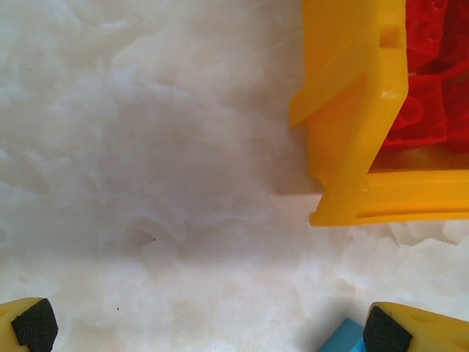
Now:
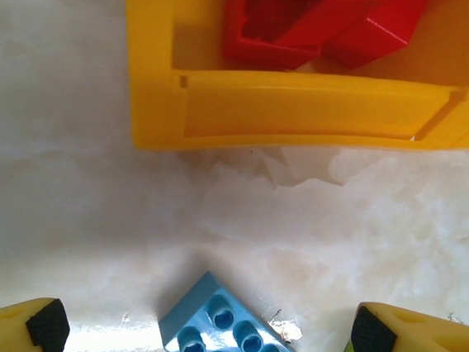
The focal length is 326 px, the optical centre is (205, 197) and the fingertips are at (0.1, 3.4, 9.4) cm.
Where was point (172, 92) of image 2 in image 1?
[359, 191]
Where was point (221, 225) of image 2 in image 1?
[356, 277]
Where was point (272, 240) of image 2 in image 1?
[398, 291]
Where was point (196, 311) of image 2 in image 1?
[350, 351]
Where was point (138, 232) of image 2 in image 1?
[291, 283]
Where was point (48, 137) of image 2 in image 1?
[227, 209]
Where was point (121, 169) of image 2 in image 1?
[279, 233]
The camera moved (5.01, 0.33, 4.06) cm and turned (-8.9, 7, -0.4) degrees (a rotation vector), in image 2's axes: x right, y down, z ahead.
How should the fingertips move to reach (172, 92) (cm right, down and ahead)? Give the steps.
Same point in image 1: (359, 191)
Lens distortion: small
Without the rotation = (359, 191) rotated by (8.9, -7, 0.4) degrees = (315, 142)
Disparity in x = 315 - 172 = 143 px
Pixels from centre = 315 - 205 = 110 px
Depth = (focal length * move right - pixels from centre * move ahead) / disparity = (326 * 5.01 - 110 * 4.06) / 143 = (1633.26 - 446.6) / 143 = 1186.66 / 143 = 8.3 cm
Right of the camera = (x - centre x) * depth / focal length = (172 - 205) * 8.3 / 326 = -0.8 cm
Down from the camera = (y - centre y) * depth / focal length = (92 - 197) * 8.3 / 326 = -2.7 cm
From the fingertips = (right, down, depth) - fingertips = (-0.8, -2.7, 8.3) - (0.1, 3.4, 9.4) = (-0.9, -6.1, -1.1) cm
Between the fingers? no
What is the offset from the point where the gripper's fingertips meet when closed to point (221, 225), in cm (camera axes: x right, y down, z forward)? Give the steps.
Same point in image 1: (356, 277)
Lens distortion: small
Without the rotation = (356, 277) rotated by (8.9, -7, 0.4) degrees = (307, 223)
Disparity in x = 307 - 221 = 86 px
Pixels from centre = 307 - 205 = 102 px
Depth = (focal length * move right - pixels from centre * move ahead) / disparity = (326 * 5.01 - 102 * 4.06) / 86 = (1633.26 - 414.12) / 86 = 1219.14 / 86 = 14.2 cm
Right of the camera = (x - centre x) * depth / focal length = (221 - 205) * 14.2 / 326 = 0.7 cm
Down from the camera = (y - centre y) * depth / focal length = (225 - 197) * 14.2 / 326 = 1.2 cm
From the fingertips = (right, down, depth) - fingertips = (0.7, 1.2, 14.2) - (0.1, 3.4, 9.4) = (0.6, -2.2, 4.8) cm
Between the fingers? no
